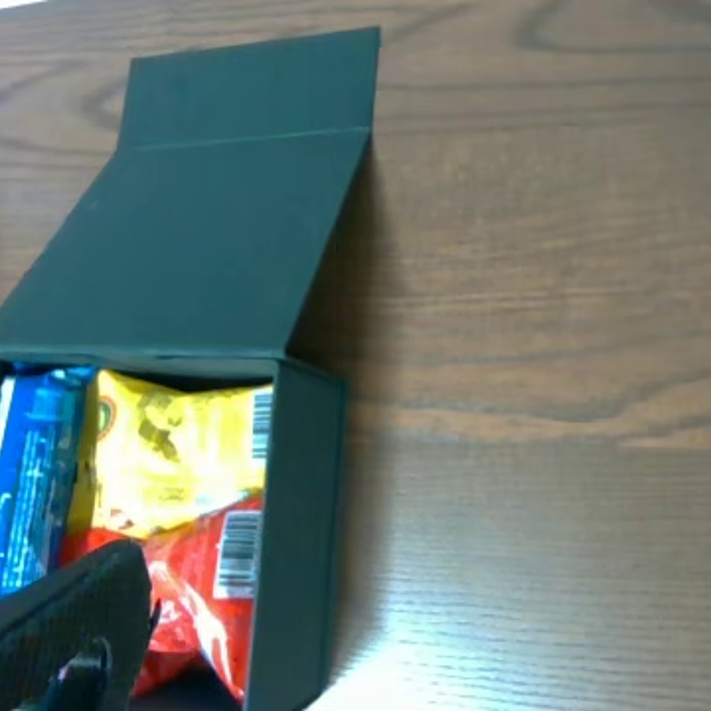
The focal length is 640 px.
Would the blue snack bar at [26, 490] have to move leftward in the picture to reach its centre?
no
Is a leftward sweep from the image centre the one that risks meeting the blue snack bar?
yes
